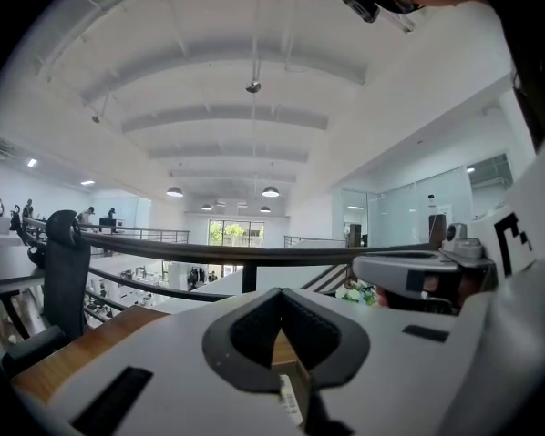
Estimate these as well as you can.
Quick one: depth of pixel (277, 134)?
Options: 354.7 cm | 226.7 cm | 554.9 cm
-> 354.7 cm
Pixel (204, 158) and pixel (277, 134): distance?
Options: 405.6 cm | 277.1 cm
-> 277.1 cm
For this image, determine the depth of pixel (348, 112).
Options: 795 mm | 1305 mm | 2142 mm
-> 2142 mm
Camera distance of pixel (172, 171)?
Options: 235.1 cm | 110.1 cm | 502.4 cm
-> 502.4 cm
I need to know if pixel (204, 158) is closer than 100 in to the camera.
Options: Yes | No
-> No
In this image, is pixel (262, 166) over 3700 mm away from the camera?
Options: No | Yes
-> Yes
